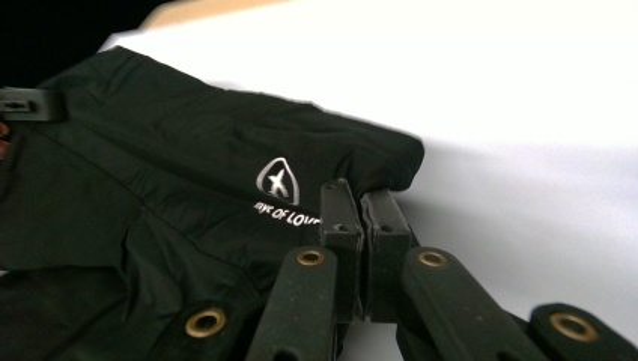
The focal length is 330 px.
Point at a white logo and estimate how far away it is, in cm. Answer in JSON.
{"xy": [277, 184], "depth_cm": 16.7}
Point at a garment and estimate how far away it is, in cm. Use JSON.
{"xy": [160, 205], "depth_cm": 20.0}
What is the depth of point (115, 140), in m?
0.231
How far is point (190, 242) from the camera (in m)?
0.178
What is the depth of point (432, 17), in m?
0.228
